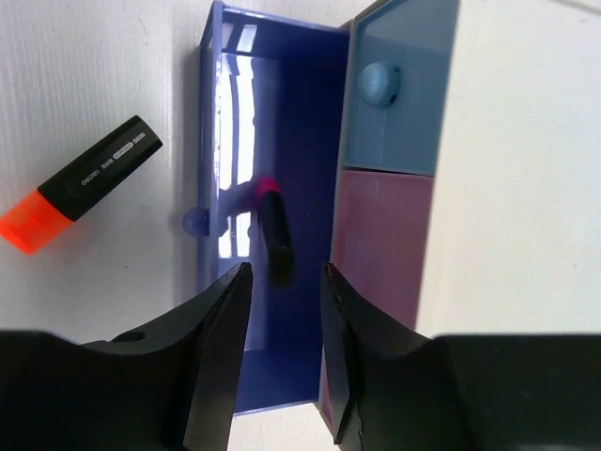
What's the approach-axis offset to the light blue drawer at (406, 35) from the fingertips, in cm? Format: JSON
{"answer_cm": 7.6}
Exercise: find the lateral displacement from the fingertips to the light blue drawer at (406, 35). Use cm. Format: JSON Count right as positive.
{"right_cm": 4.9}
